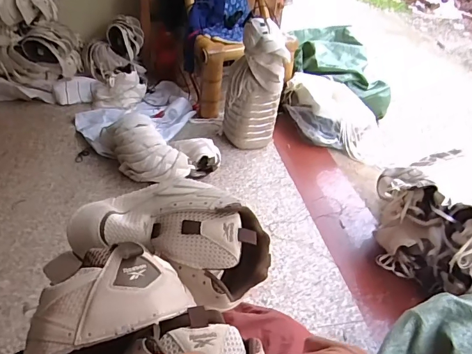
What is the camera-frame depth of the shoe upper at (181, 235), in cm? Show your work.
Opposite edges: (82, 206), (267, 277)
Physical span across the line of sight: about 22.0 cm
Span in the image = sqrt((267 - 82)^2 + (277 - 206)^2) = 198 px
Focal length: about 400 px
Depth = focal length * physical span / span in the image = 400 * 22.0 / 198 = 44.4 cm
